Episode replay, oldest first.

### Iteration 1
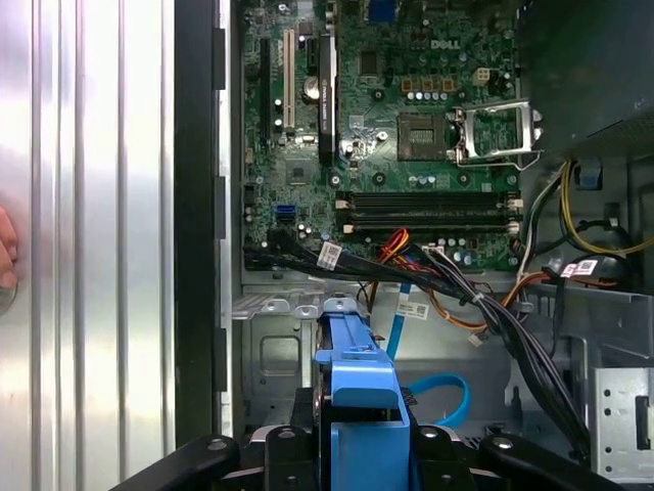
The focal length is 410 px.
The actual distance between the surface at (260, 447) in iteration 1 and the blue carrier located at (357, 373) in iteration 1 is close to three centimetres.
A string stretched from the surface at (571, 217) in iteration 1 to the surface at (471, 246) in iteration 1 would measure eleven centimetres.

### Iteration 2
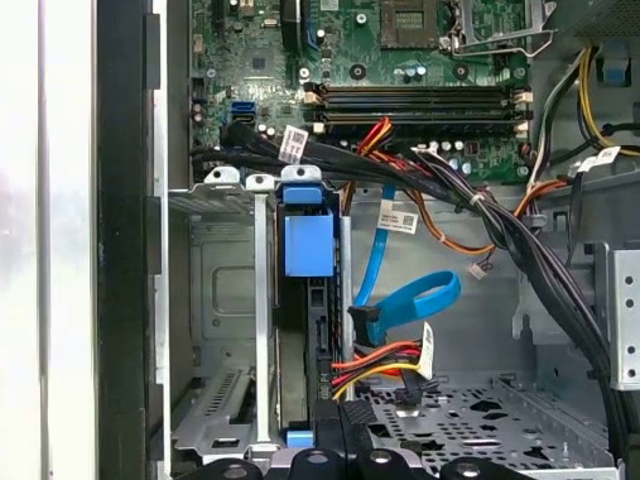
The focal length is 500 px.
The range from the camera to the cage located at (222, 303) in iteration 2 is thirty-seven centimetres.
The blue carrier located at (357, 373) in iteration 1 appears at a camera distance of eleven centimetres.
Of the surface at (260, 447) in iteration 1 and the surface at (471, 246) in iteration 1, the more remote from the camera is the surface at (471, 246) in iteration 1.
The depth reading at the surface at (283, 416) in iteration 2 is twenty-two centimetres.
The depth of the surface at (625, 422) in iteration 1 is twenty-one centimetres.
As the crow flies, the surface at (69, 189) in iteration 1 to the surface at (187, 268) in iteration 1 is twenty-five centimetres.
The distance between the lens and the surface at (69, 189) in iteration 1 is thirty-seven centimetres.
